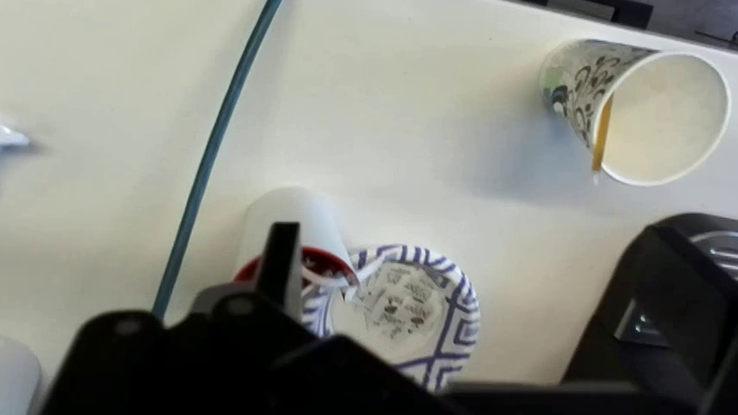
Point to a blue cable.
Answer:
(225, 119)

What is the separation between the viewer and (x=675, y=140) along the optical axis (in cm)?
41.3

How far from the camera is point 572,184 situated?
52.5cm

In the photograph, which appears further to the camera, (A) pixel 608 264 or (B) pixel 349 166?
(A) pixel 608 264

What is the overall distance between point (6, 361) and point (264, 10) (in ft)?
1.104

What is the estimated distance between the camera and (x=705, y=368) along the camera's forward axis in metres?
0.134

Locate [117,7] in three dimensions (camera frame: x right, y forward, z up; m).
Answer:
(-0.169, 0.413, 0.135)

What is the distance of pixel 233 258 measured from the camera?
50.4cm

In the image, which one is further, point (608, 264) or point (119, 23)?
point (608, 264)

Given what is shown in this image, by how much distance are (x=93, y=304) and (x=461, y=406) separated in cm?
48.2

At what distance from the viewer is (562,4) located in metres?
0.596

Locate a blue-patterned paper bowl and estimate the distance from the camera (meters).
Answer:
(408, 316), 0.539 meters

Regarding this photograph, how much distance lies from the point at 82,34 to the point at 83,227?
0.483 feet

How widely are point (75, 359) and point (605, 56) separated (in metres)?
0.378

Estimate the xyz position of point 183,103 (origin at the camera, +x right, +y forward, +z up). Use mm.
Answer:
(-134, 447, 75)

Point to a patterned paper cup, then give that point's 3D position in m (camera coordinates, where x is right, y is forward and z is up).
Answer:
(592, 84), at (0.137, 0.388, 0.076)

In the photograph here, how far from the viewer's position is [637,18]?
57.4 cm

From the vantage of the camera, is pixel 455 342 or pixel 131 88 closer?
pixel 131 88

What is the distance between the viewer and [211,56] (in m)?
0.436

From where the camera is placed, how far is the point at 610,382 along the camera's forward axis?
0.571 metres
